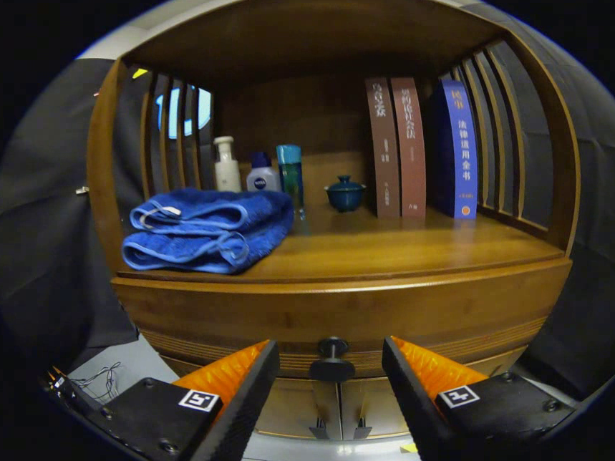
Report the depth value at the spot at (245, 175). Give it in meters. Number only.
0.507
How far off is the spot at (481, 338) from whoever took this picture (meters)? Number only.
0.160
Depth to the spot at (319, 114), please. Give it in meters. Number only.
0.455
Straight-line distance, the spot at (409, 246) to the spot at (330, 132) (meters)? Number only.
0.364
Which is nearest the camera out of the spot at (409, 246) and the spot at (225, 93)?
spot at (409, 246)
